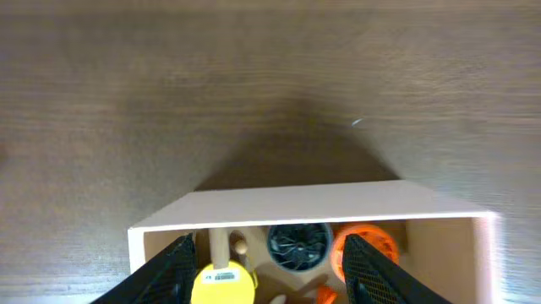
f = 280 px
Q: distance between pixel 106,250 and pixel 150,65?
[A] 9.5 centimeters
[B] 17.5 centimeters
B
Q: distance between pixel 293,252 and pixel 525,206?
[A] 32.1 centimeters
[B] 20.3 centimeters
B
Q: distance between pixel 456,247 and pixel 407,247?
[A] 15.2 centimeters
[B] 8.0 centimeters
B
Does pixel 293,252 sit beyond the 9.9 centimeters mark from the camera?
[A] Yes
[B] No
A
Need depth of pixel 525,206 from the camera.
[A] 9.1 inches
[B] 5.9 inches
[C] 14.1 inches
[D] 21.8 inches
A
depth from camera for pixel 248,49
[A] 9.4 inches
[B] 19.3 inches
A
